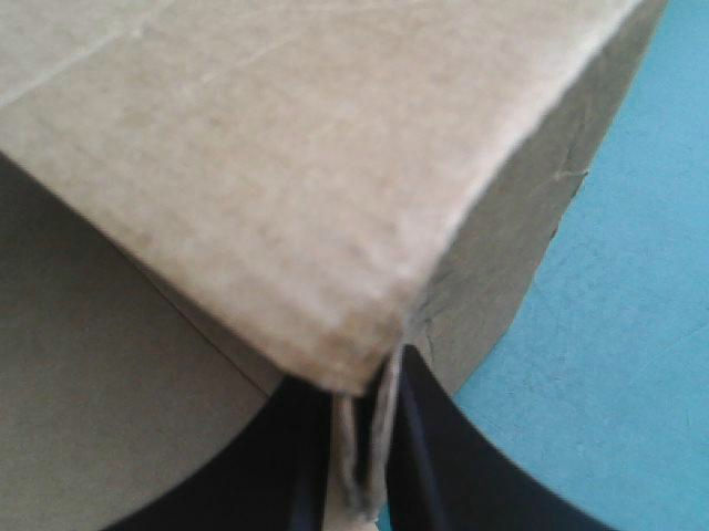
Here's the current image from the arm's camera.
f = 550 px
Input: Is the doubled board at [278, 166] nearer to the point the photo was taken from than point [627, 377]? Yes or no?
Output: yes
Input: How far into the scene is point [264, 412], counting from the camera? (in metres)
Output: approx. 0.089 metres
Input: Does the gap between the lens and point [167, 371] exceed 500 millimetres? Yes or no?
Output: no
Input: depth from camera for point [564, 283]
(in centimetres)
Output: approx. 26.0 centimetres
